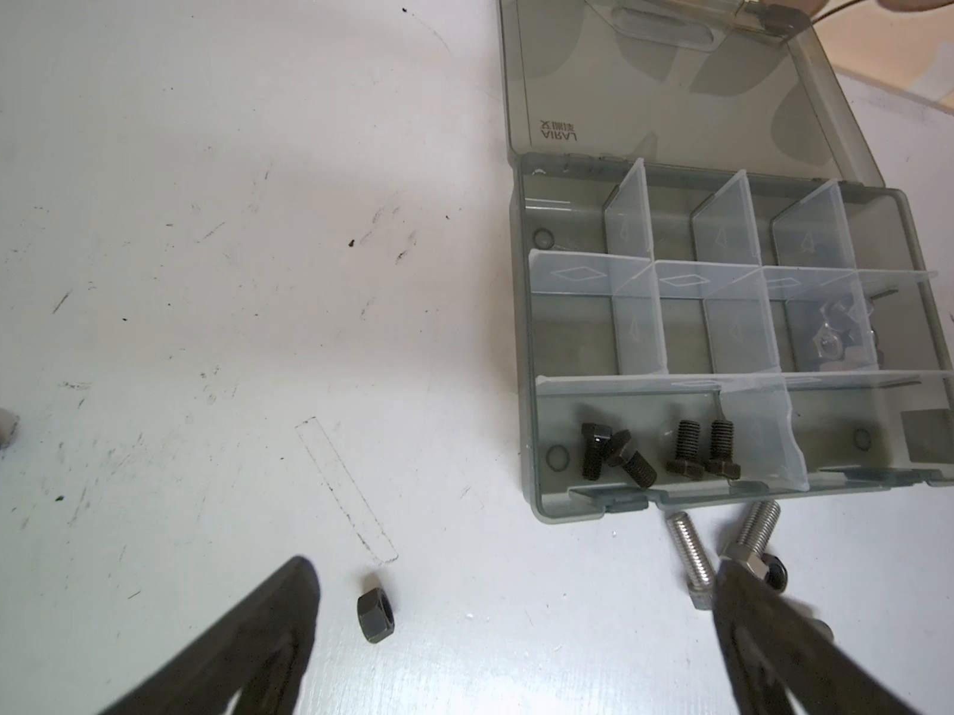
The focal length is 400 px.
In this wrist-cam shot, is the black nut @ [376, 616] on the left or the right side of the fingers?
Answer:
left
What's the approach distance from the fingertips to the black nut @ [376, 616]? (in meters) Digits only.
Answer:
0.062
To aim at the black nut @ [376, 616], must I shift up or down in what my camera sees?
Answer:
down
